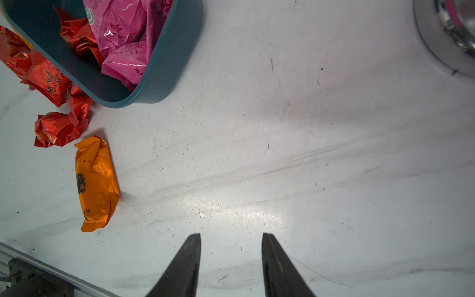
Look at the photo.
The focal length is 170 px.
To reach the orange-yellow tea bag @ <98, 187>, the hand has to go left.
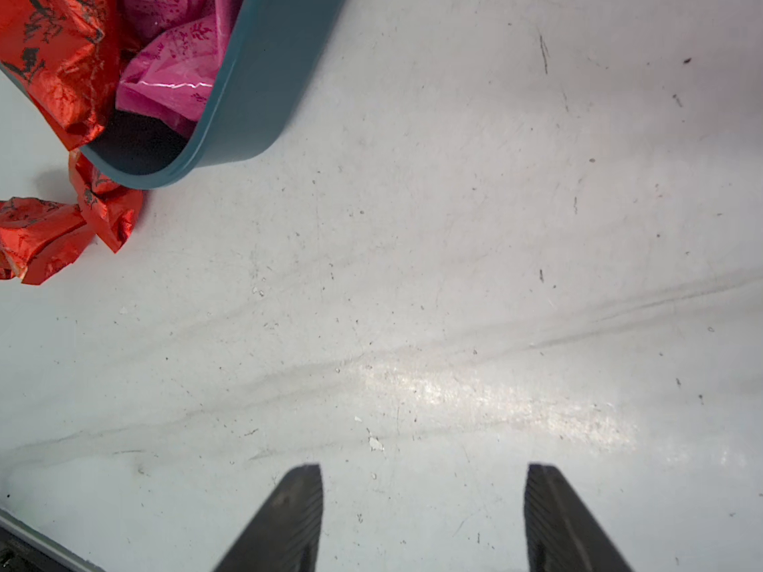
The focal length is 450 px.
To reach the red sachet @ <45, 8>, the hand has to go left.
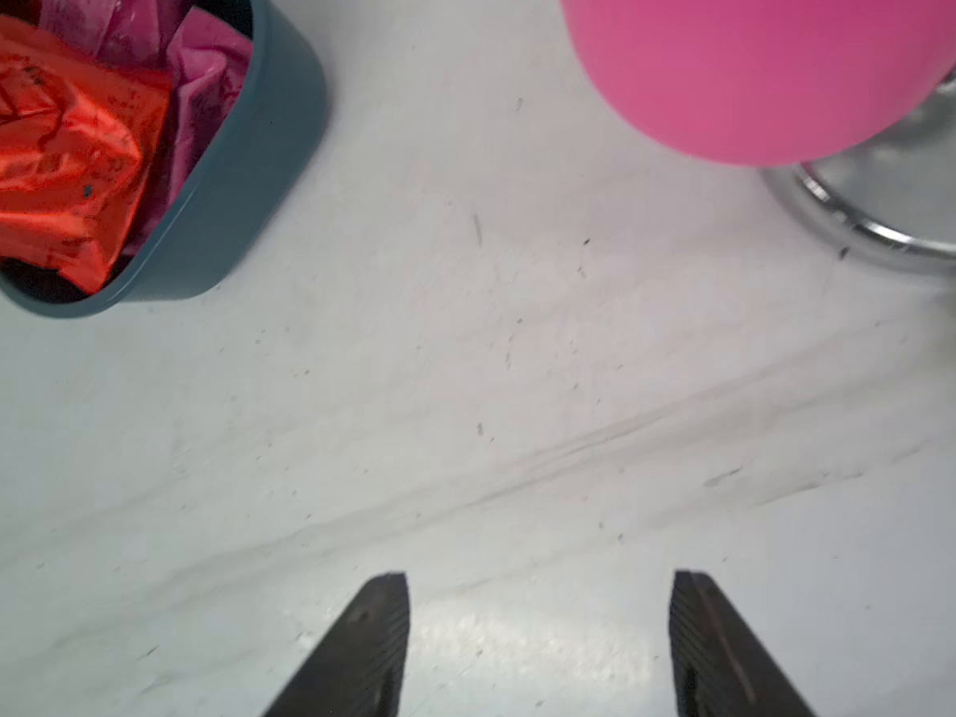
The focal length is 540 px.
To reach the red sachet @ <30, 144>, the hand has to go left.
